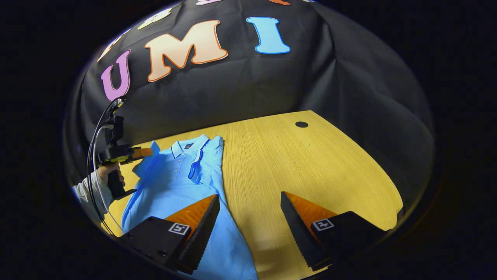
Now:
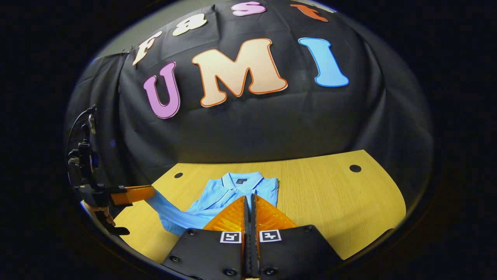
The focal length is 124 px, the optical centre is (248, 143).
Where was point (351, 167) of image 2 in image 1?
[297, 123]
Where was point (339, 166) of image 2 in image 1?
[285, 123]
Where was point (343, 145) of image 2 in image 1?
[288, 106]
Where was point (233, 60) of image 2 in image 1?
[181, 39]
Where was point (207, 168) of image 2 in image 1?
[160, 143]
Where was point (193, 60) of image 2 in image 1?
[146, 45]
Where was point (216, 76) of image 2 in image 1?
[163, 54]
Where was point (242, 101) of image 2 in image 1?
[185, 72]
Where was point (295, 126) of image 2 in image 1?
[235, 89]
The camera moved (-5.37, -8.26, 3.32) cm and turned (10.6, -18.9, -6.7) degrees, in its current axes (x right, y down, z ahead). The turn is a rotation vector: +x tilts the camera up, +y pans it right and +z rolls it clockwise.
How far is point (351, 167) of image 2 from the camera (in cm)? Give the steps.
Match in image 1: (297, 123)
Lens distortion: too large to triangulate
Depth by eye ≈ 36.0 cm
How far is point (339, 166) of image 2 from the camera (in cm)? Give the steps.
Match in image 1: (285, 123)
Lens distortion: too large to triangulate
Depth by eye ≈ 39.5 cm
